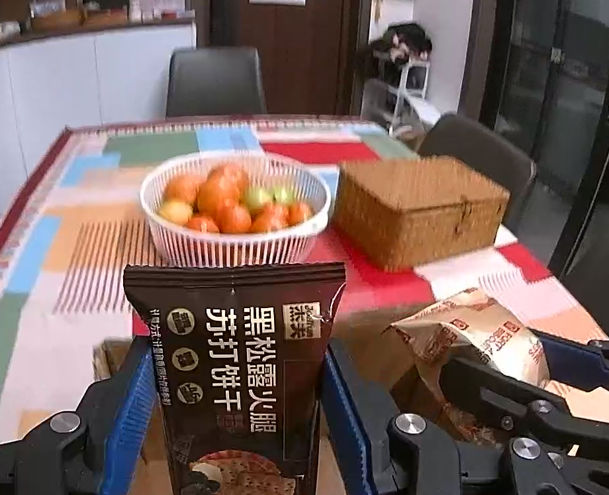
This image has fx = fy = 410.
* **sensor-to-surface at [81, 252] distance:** 19.6 inches.
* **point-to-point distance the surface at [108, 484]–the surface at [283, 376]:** 2.2 inches.
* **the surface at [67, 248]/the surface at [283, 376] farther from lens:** The surface at [67, 248].
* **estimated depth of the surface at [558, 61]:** 51.1 inches.
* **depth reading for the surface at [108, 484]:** 2.3 inches.
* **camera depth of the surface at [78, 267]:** 18.5 inches.
